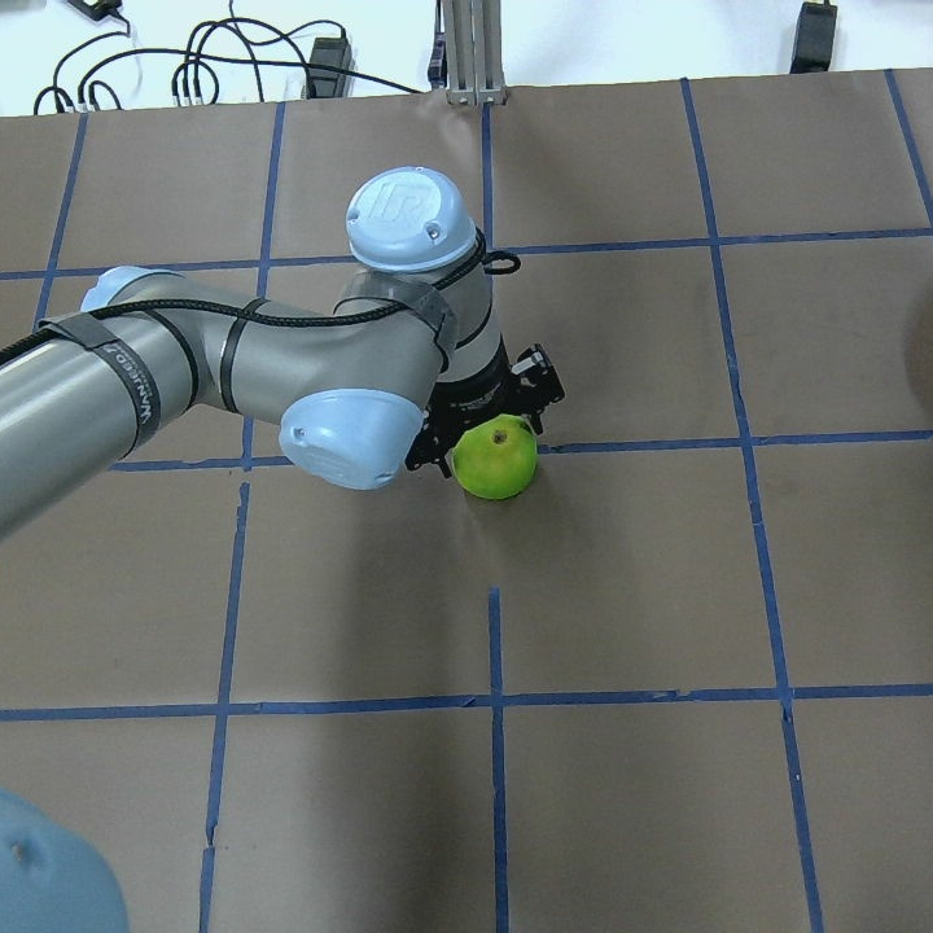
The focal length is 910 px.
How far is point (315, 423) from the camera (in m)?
0.505
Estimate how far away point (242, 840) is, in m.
0.747
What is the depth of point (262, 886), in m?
0.737
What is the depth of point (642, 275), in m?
0.954
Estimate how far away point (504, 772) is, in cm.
76.4
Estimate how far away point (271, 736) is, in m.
0.781
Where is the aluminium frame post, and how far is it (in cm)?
(473, 40), 98.6 cm
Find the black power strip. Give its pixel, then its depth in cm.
(328, 51), 119.6 cm
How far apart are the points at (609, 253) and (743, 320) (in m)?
0.160
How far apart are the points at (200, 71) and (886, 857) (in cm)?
116.7
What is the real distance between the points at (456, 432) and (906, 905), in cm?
51.4
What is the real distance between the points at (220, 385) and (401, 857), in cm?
42.8
